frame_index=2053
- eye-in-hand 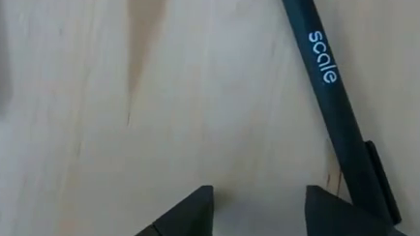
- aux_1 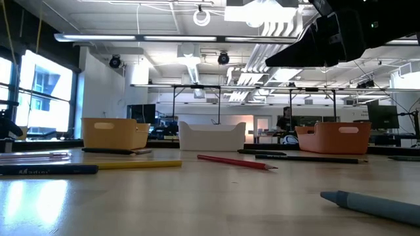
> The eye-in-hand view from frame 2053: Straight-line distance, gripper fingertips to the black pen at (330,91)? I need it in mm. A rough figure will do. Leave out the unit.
43
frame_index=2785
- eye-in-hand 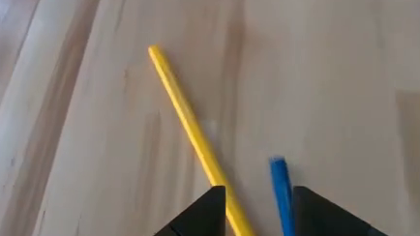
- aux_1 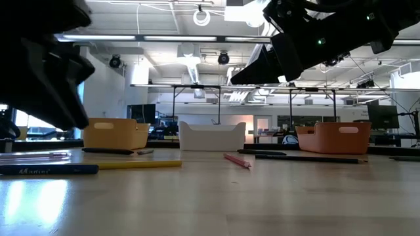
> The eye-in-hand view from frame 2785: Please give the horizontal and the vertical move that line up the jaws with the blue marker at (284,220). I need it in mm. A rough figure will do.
right by 13, down by 26
